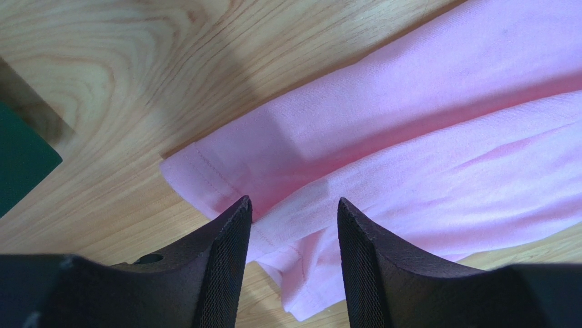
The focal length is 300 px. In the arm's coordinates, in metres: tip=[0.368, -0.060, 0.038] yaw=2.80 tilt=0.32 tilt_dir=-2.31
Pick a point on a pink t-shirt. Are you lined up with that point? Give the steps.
Pink t-shirt: at (410, 136)
Spot straight below the gripper: (288, 174)
Offset right in the image ≈ 0.069 m
Offset up in the image ≈ 0.021 m
Image right, in the arm's axes = (cos(yaw), sin(yaw)) = (cos(2.80), sin(2.80)) = (-0.942, 0.335)
Image up, in the arm's axes = (-sin(yaw), cos(yaw)) = (-0.335, -0.942)
Move = offset right × image right + offset up × image up = 0.069 × (-0.942, 0.335) + 0.021 × (-0.335, -0.942) = (-0.072, 0.003) m
Goal = tip + move = (0.368, -0.060) + (-0.072, 0.003) = (0.296, -0.057) m
Length of the move = √((-0.072)² + 0.003²) = 0.072 m
Lined up (within 0.02 m)? 0.072 ≥ 0.02, so no
